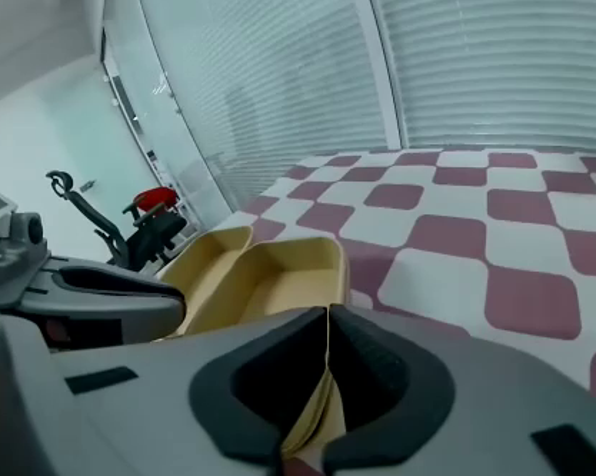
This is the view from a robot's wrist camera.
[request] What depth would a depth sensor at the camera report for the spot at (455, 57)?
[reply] Roughly 241 millimetres
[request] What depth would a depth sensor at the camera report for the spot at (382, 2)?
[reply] Roughly 242 millimetres
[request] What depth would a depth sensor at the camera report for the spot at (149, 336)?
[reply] Roughly 131 millimetres
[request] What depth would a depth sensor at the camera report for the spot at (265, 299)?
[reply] Roughly 207 millimetres
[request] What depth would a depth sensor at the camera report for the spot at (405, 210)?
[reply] Roughly 264 millimetres
